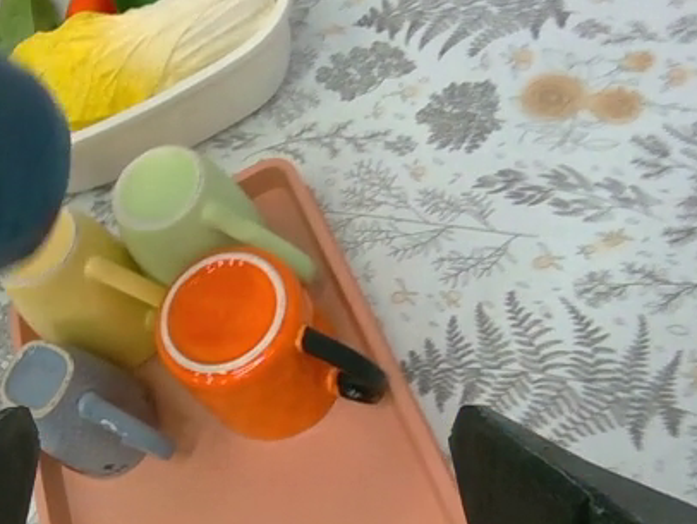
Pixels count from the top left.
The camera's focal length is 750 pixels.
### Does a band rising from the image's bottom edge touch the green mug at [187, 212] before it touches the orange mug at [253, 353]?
no

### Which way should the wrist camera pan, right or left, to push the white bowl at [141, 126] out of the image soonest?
right

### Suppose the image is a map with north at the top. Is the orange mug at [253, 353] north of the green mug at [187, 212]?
no

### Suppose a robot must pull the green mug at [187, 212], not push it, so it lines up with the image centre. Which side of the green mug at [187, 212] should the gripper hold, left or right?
right

